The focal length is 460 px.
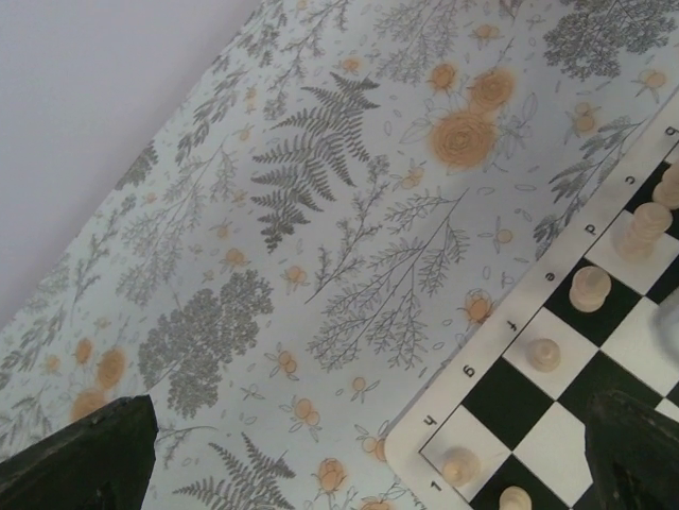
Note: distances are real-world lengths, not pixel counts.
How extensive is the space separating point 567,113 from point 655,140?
0.178ft

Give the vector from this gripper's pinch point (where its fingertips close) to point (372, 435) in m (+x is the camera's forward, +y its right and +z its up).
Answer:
(0.187, 0.015, -0.077)

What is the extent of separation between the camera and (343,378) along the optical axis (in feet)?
0.987

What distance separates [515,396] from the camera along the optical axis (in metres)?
0.255

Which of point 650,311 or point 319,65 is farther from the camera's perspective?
point 319,65

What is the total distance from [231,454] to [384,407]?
115 millimetres

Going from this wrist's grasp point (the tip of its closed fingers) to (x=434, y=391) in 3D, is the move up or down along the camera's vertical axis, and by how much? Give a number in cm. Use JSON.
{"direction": "down", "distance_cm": 4.8}

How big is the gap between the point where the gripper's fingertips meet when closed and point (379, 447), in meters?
0.202

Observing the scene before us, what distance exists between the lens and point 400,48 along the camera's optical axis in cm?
35.9

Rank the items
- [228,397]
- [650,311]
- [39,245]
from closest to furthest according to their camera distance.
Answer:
[650,311] < [228,397] < [39,245]

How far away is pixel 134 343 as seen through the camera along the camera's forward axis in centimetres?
38.3

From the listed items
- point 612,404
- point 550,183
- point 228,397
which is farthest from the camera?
point 228,397

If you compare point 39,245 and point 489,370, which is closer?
point 489,370

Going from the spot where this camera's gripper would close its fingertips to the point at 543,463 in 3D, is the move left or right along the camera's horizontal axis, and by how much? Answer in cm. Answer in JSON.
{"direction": "right", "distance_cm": 10.3}

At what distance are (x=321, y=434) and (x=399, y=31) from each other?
308 mm

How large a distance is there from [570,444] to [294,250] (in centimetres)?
21.6

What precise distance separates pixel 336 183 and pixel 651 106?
0.692 ft

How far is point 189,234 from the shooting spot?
39.3 centimetres

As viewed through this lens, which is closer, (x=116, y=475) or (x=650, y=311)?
(x=116, y=475)

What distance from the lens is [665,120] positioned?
0.263 meters

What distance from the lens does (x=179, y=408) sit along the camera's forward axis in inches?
13.63

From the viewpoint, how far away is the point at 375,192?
33.1 cm

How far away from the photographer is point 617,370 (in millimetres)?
238

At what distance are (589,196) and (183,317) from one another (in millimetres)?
305

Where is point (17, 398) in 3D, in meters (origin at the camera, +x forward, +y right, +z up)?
(0.421, -0.288, -0.129)

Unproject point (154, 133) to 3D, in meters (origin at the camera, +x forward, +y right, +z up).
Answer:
(0.457, -0.181, 0.119)

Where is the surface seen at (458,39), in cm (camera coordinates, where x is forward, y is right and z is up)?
(33.9, 9.0, 16.1)
